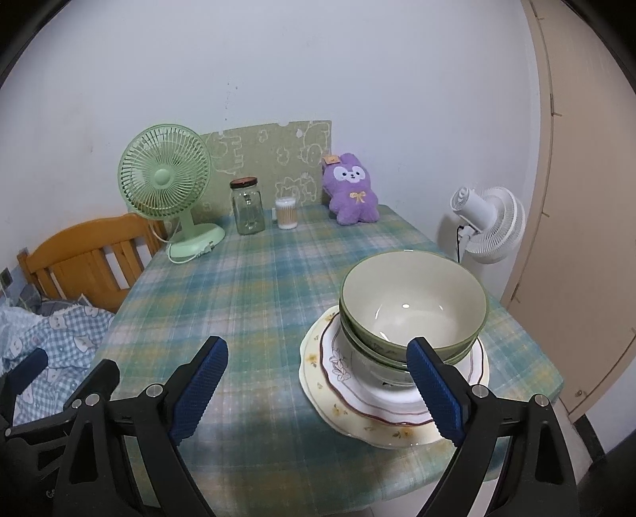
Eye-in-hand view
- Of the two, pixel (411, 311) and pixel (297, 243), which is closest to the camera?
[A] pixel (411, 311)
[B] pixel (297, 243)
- A
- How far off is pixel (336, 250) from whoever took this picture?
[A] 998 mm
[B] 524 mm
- B
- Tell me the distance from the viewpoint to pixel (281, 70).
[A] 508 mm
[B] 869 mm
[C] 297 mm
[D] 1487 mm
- A
